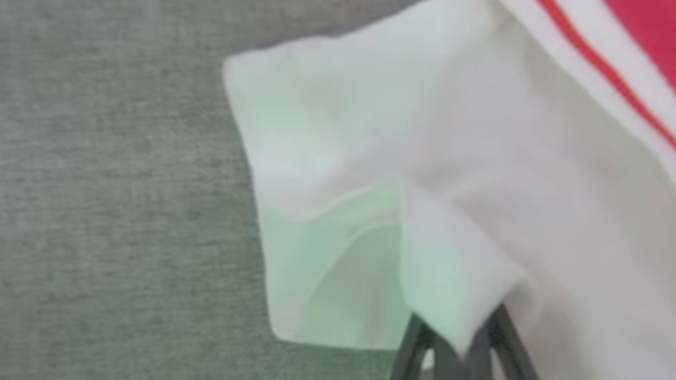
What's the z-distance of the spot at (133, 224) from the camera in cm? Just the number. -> 13.0
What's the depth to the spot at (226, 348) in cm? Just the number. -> 12.8
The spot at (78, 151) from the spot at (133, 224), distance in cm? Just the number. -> 1.8
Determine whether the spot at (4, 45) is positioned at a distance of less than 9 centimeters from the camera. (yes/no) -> no
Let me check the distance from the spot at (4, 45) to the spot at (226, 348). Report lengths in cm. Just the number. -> 7.5
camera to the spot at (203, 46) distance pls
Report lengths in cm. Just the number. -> 13.0
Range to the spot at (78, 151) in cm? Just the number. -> 13.2
